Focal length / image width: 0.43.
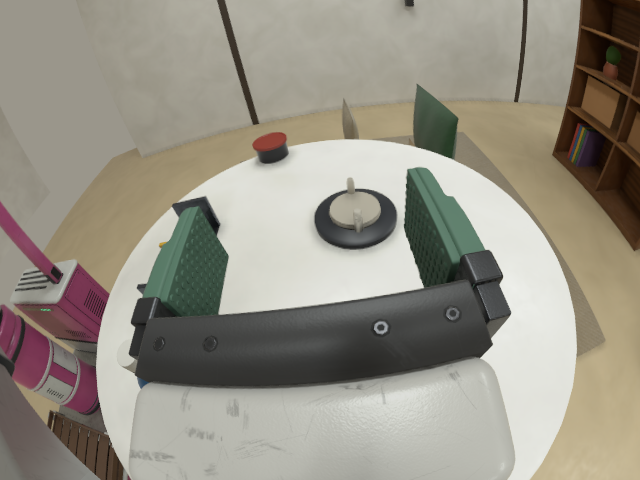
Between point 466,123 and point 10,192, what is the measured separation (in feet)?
21.762

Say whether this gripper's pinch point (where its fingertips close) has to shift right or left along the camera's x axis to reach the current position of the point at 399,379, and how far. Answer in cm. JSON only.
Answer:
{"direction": "right", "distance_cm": 2.4}

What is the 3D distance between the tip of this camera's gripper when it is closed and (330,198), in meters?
0.475

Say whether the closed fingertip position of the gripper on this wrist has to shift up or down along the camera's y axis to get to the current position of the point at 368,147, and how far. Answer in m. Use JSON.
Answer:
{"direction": "up", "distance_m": 0.254}

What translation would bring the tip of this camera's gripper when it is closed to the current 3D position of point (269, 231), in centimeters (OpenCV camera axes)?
(-10.0, -0.7, 45.0)

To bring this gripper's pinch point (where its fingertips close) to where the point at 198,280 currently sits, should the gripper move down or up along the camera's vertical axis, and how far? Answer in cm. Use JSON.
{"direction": "down", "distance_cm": 2.8}

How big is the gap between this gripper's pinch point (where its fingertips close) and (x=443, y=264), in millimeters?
69

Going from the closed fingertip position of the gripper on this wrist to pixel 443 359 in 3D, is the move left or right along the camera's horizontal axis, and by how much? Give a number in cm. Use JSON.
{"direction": "right", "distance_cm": 3.4}

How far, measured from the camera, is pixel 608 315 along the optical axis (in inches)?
33.20

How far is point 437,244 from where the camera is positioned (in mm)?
88

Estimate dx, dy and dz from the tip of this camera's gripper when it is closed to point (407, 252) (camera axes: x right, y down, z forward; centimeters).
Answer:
(16.5, 3.4, 35.6)

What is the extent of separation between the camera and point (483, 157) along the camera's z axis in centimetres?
182.9

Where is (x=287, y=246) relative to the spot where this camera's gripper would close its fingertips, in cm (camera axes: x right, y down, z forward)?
(-5.7, 2.4, 41.3)

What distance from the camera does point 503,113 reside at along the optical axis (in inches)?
94.34

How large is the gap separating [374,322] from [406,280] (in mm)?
410

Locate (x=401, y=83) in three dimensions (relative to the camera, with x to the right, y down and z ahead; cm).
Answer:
(87.8, -168.6, 258.0)

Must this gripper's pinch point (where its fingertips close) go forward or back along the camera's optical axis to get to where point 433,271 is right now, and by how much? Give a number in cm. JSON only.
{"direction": "back", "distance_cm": 3.4}

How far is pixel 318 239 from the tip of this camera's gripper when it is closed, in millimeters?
413

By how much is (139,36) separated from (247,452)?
3.417 metres

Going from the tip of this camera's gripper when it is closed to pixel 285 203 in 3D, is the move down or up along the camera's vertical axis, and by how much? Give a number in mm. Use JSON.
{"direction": "up", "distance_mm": 74}
